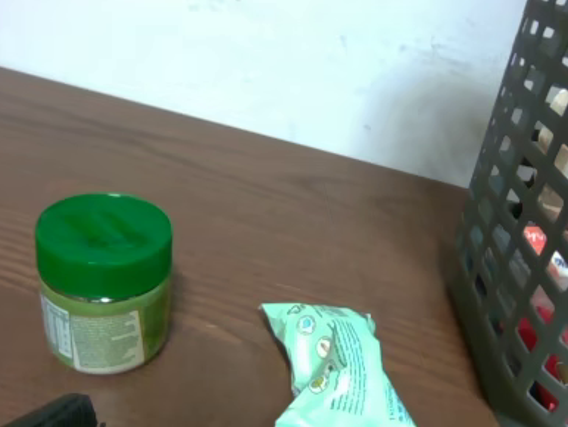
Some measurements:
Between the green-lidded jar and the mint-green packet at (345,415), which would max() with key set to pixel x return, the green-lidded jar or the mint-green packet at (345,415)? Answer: the mint-green packet
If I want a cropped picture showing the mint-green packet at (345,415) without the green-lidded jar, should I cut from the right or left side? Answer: left
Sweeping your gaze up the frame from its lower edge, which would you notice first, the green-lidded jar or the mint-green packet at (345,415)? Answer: the mint-green packet
